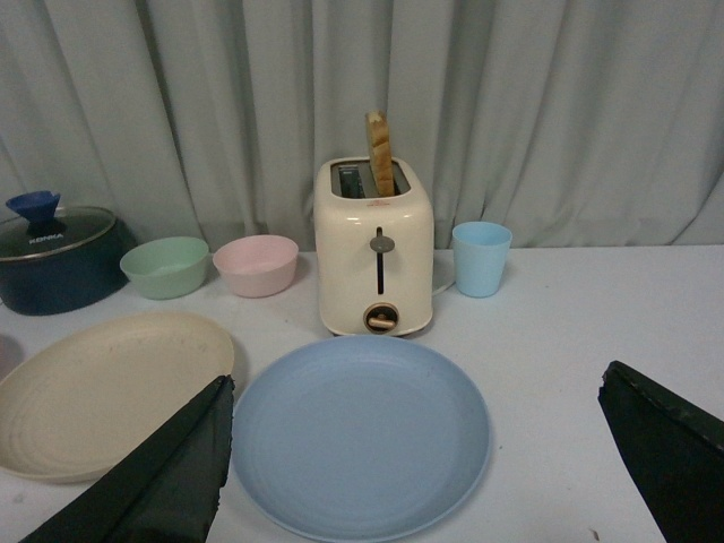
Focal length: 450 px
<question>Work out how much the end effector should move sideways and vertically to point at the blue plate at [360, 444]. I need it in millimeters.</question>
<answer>11 left / 257 down</answer>
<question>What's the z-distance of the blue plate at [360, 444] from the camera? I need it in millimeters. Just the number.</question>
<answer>397</answer>
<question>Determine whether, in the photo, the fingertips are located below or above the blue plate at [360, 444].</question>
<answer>above</answer>
